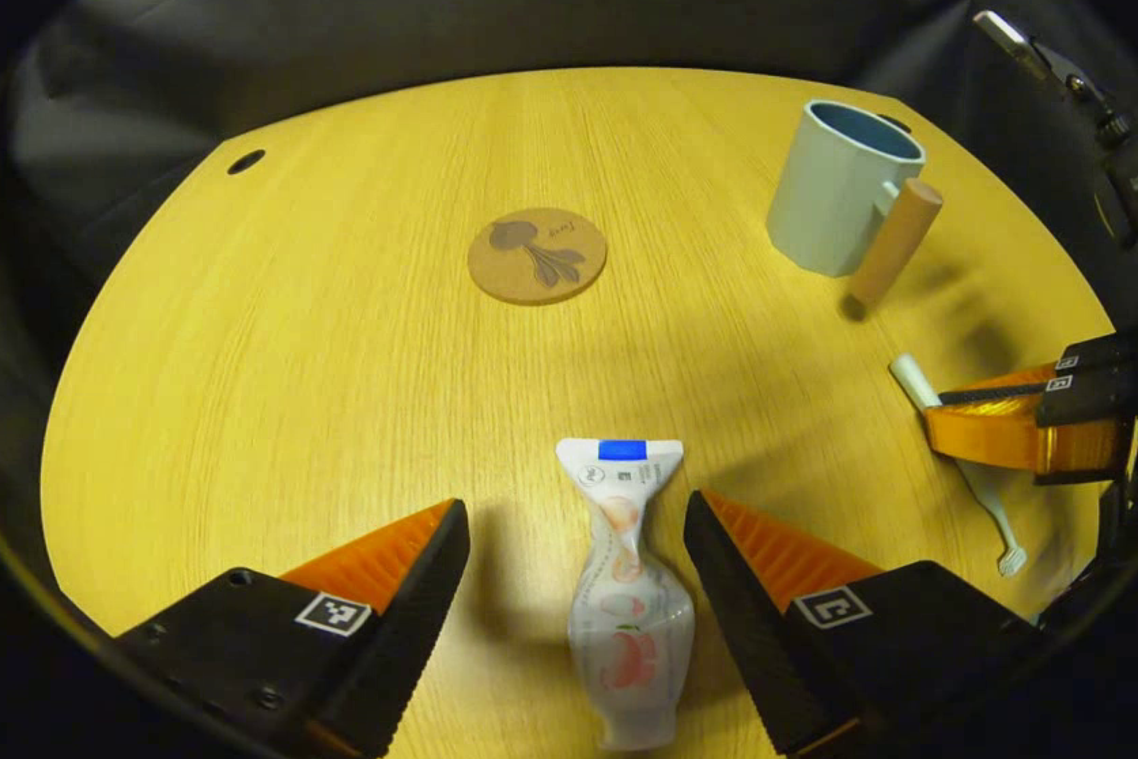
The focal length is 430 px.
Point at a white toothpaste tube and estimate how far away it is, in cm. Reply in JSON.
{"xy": [630, 623], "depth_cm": 12.0}
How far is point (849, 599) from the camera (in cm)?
6.4
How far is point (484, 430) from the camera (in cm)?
19.3
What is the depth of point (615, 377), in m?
0.209
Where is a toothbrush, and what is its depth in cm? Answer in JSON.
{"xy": [919, 392], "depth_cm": 17.9}
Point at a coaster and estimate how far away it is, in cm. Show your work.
Location: (539, 253)
Edges: (468, 256), (605, 256)
Apparent span = 605 - 468 = 137 px
True span ≈ 8.4 cm
Depth = focal length * true span / apparent span = 430 * 8.4 / 137 = 26.4 cm
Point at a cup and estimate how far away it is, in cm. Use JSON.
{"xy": [853, 158], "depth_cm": 17.2}
